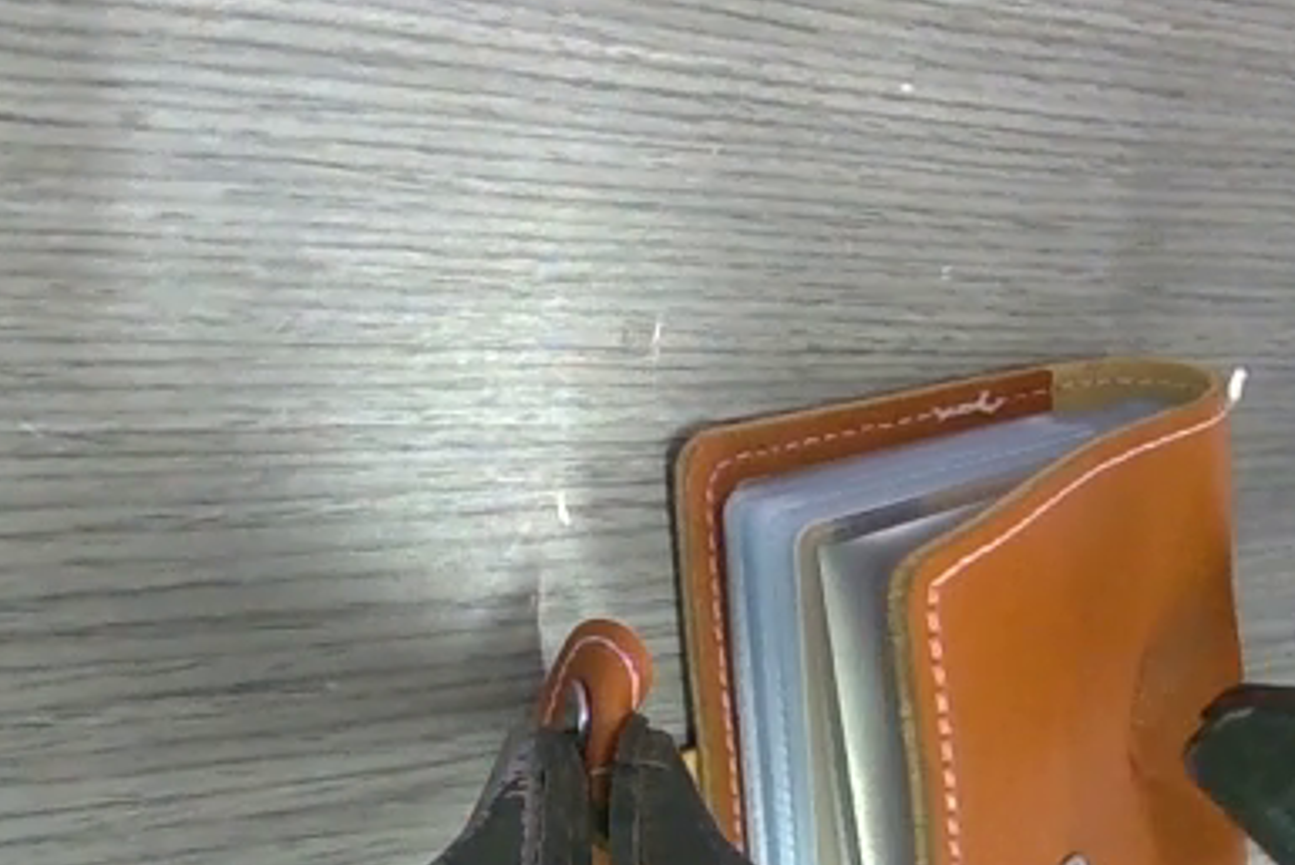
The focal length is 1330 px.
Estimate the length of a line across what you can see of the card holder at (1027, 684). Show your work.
Physical size ≈ 7.3 cm
Opposite edges: (685, 666), (1240, 662)
Size in pixels = √((1240 − 685)² + (666 − 662)²) = 555 px
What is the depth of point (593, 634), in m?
0.15
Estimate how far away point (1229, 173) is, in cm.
19.0
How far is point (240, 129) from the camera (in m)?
0.13
